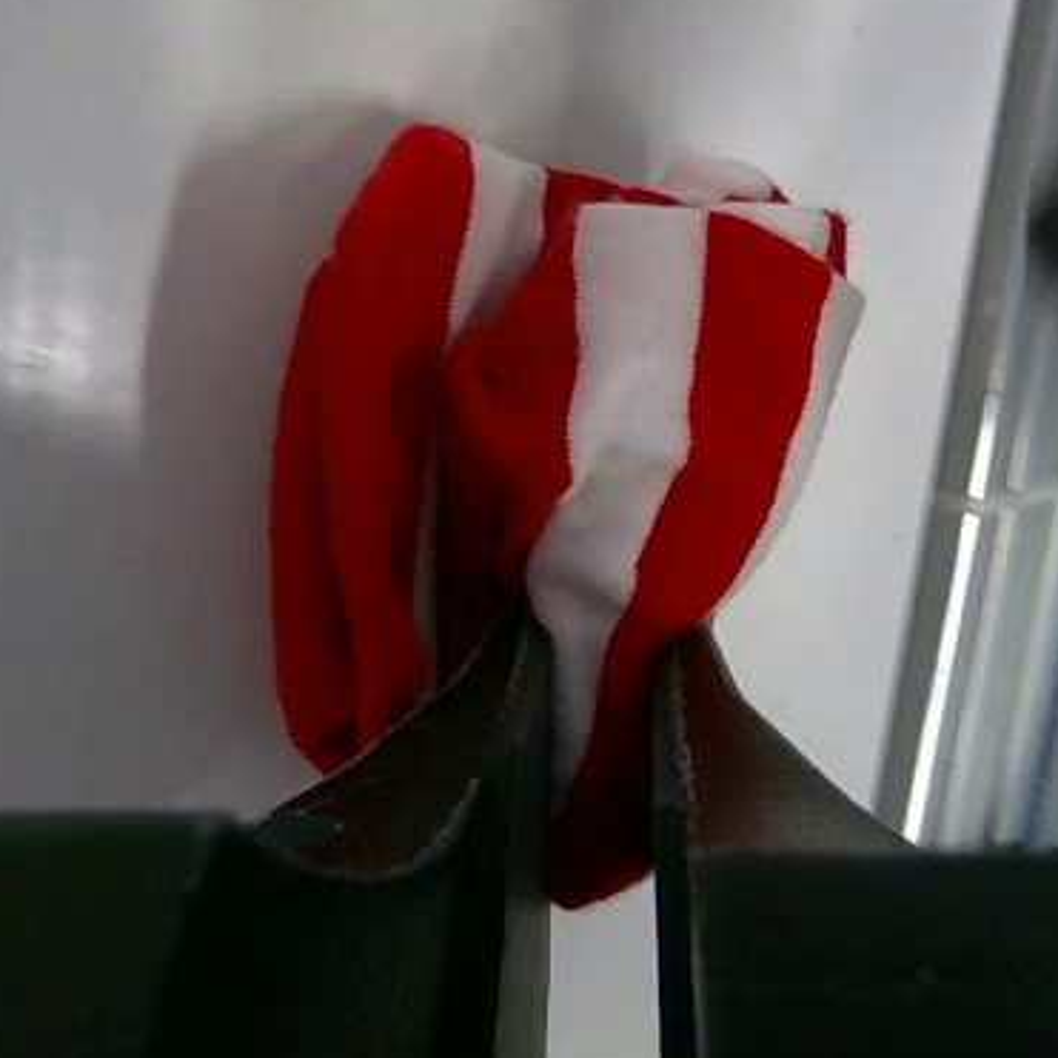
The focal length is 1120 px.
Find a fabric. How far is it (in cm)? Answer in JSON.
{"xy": [560, 380], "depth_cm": 12.0}
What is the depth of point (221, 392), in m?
0.125
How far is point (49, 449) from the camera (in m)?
0.113
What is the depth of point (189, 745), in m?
0.132
